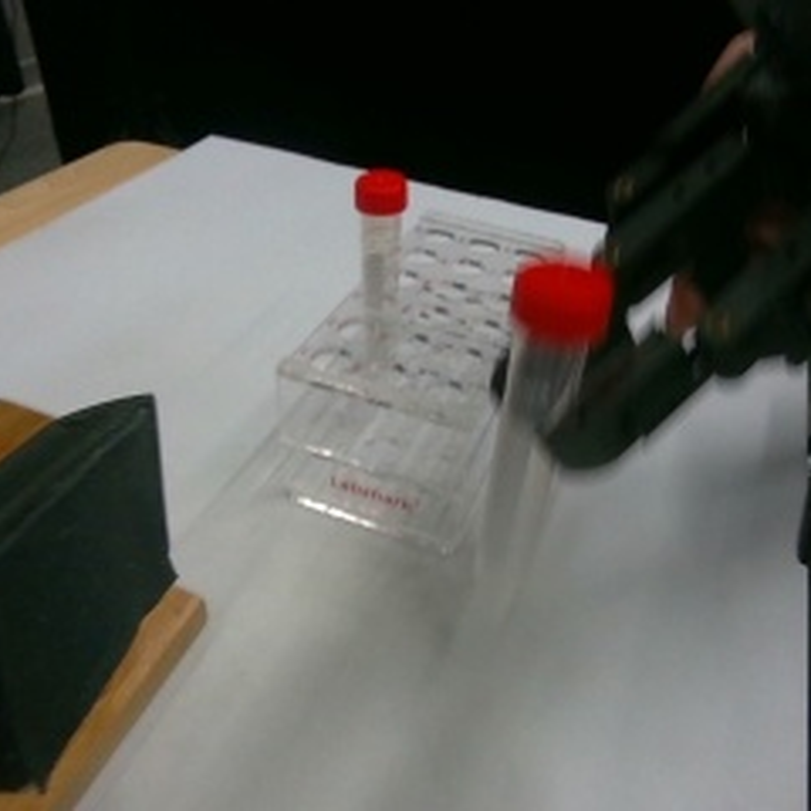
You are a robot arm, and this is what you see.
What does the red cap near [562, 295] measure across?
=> The red cap near [562, 295] has a width of 2.0 centimeters.
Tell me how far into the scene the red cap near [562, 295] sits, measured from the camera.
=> The distance from the camera to the red cap near [562, 295] is 15.1 centimeters.
